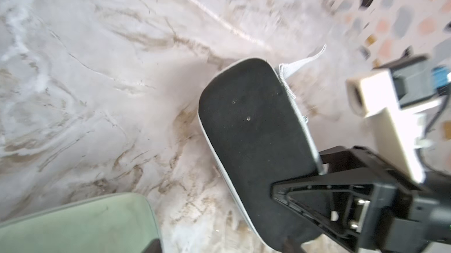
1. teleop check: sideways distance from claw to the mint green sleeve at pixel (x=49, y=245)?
The left-right offset of the mint green sleeve at pixel (x=49, y=245) with respect to the end effector is 125 millimetres to the left.
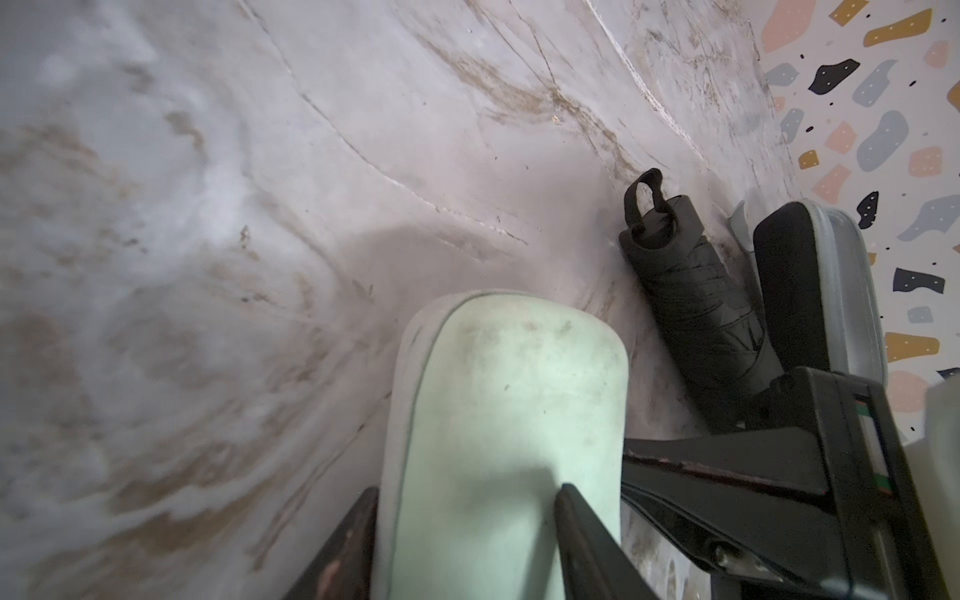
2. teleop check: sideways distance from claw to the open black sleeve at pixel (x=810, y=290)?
The left-right offset of the open black sleeve at pixel (x=810, y=290) with respect to the end effector is 232 millimetres to the right.
